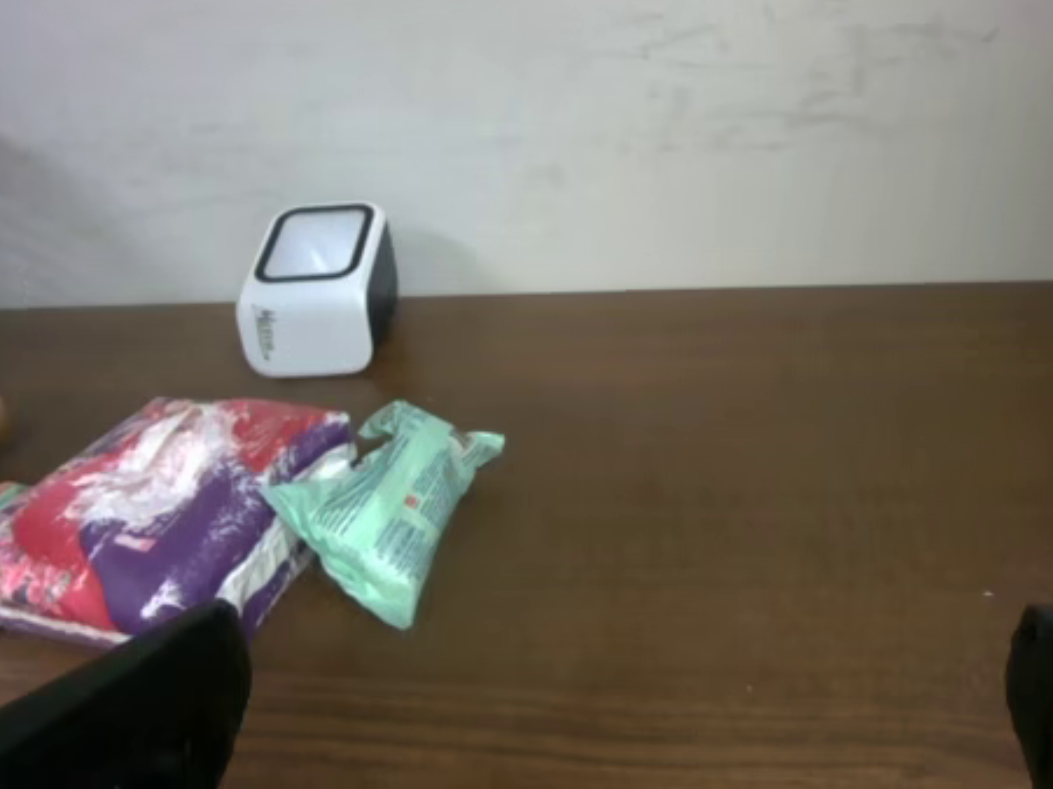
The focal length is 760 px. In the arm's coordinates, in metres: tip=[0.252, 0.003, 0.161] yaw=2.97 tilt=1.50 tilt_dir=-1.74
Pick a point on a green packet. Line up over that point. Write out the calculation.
Green packet: pixel (370, 517)
Where the gripper would land: below the image
Gap right in the image ≈ -0.117 m
Gap up in the image ≈ 0.192 m
Image right, in the arm's axes = (cos(yaw), sin(yaw)) = (cos(2.97), sin(2.97)) = (-0.985, 0.171)
Image up, in the arm's axes = (-sin(yaw), cos(yaw)) = (-0.171, -0.985)
Move = gap right × image right + gap up × image up = -0.117 × (-0.985, 0.171) + 0.192 × (-0.171, -0.985) = (0.082, -0.209) m
Target = tip + move = (0.252, 0.003) + (0.082, -0.209) = (0.334, -0.206) m
Length of the move = √(0.082² + (-0.209)²) = 0.225 m
Lined up to begin with (within 0.02 m)? 0.225 ≥ 0.02, so no
